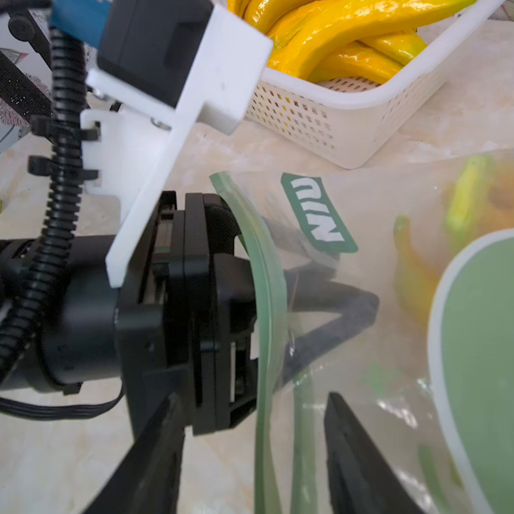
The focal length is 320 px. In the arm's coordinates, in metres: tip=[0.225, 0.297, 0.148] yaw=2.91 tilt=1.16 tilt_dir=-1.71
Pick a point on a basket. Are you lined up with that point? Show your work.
Basket: pixel (324, 128)
Where the gripper would land if it went straight down: (307, 466)
Error right in the picture ≈ 0.042 m
Error up in the picture ≈ 0.227 m
Picture right, in the arm's axes = (cos(yaw), sin(yaw)) = (cos(2.91), sin(2.91)) = (-0.973, 0.230)
Picture up, in the arm's axes = (-sin(yaw), cos(yaw)) = (-0.230, -0.973)
Move = error right * picture right + error up * picture up = 0.042 * (-0.973, 0.230) + 0.227 * (-0.230, -0.973) = (-0.093, -0.211) m
Goal = tip + move = (0.225, 0.297) + (-0.093, -0.211) = (0.132, 0.086) m
Length of the move = sqrt((-0.093)^2 + (-0.211)^2) = 0.231 m
Lined up (within 0.02 m)? 0.231 >= 0.02, so no
